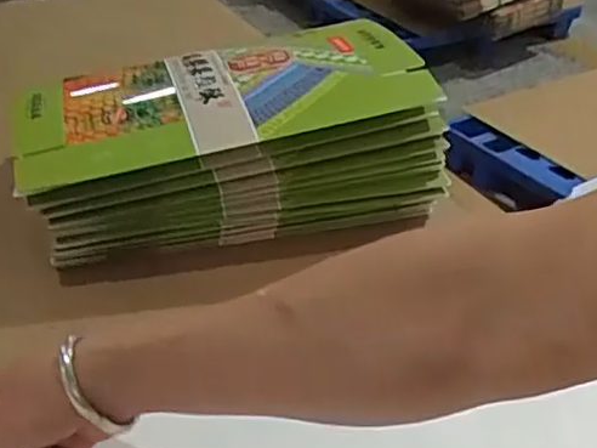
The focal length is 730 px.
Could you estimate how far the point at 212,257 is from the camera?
0.69 meters

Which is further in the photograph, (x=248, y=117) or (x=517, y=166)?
(x=517, y=166)

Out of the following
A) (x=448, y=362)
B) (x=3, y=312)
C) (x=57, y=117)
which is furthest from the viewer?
(x=57, y=117)

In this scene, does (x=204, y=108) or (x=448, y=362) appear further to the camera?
(x=204, y=108)

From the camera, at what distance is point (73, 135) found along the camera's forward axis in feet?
2.05

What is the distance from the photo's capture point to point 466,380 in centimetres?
30.6

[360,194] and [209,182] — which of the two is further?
[360,194]

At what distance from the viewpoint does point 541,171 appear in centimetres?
203.3

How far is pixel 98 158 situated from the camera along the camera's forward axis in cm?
59.7

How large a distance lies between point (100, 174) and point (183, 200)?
8.3 centimetres

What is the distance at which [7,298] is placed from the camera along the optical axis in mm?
604

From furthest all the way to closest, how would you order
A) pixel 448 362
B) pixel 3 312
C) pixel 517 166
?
pixel 517 166
pixel 3 312
pixel 448 362

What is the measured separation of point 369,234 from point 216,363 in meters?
0.41

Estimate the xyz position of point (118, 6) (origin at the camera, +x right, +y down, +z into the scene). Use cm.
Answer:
(-28.5, -34.3, 115.0)

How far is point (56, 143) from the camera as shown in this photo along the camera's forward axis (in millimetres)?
632

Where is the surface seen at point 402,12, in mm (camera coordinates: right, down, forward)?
(398, -811, 2824)

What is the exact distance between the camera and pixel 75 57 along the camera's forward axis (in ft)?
4.02

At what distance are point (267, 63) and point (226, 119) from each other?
0.331ft

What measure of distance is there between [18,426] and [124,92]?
381mm

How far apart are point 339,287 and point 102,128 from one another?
1.203ft

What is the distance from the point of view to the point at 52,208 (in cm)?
60.1

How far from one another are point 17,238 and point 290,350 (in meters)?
0.41

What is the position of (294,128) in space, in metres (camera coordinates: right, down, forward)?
(-0.004, -0.082, 0.626)
